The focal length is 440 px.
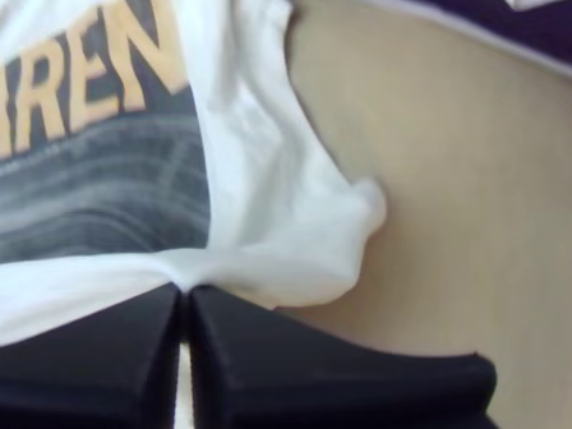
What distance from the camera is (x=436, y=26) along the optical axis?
0.876 ft

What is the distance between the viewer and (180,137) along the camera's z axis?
279 millimetres

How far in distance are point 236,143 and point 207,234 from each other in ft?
0.185

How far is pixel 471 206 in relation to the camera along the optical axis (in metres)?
0.236

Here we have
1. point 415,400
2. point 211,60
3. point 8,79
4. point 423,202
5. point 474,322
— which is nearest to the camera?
point 415,400

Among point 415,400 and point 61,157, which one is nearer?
point 415,400

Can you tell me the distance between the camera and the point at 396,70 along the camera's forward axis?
0.265m

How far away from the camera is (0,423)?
0.110 ft

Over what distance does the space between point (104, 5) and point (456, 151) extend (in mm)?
303

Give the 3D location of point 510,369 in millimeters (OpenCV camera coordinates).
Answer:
(128, 86, 210)

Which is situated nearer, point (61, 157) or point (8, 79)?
point (61, 157)

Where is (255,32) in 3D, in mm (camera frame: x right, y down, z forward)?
(-17, -125, 284)

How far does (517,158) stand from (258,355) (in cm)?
23.7

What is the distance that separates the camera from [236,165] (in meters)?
0.251

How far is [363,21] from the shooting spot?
0.915 ft

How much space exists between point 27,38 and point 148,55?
6.07 inches

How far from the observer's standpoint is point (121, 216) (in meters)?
0.272

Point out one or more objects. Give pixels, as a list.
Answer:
- shirt [8,295]
